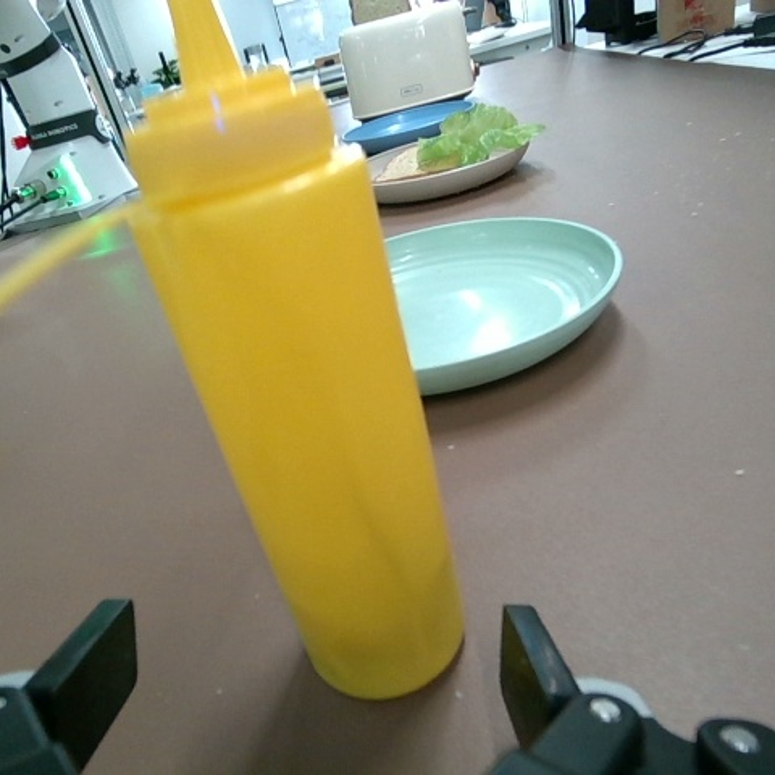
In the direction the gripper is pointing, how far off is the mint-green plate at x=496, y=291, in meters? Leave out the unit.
0.214
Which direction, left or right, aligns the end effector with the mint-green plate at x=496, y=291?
right
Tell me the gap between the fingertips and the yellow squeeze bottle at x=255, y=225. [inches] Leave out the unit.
4.2
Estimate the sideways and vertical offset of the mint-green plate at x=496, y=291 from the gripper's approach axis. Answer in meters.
0.089 right and 0.093 up
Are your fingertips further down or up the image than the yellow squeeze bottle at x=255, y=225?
down
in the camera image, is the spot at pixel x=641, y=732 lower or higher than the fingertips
lower
